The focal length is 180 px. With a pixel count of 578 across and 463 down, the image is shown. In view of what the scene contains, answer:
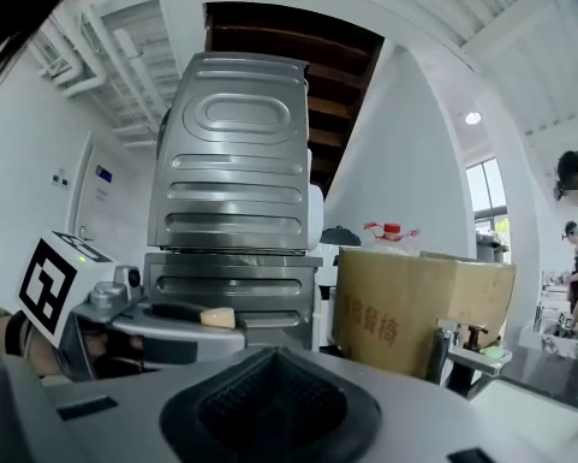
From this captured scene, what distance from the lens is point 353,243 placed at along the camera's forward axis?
4.069 feet

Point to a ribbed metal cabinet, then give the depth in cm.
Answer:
(236,174), 50.6 cm

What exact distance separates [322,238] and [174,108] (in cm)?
104.6

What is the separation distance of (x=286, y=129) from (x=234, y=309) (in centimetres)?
57.2

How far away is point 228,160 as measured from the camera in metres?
0.507

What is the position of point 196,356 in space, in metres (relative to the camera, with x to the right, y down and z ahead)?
(-0.065, 0.085, 0.099)

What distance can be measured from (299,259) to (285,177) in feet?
0.803

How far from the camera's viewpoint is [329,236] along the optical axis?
123.3 cm

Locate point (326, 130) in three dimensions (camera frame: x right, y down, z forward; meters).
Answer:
(0.343, -0.937, 1.594)

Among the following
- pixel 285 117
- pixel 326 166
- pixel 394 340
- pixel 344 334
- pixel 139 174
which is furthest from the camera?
pixel 139 174

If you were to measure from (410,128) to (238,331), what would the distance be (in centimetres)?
139.5

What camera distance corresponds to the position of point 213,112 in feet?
1.702

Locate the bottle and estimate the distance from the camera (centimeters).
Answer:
(218, 318), 13.1 centimeters

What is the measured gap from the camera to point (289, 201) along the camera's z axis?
0.531 m

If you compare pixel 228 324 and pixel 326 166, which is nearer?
pixel 228 324

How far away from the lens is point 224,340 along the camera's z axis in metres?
0.111

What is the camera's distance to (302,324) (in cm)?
48.5

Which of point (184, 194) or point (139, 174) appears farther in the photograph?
point (139, 174)

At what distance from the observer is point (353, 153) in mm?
1582
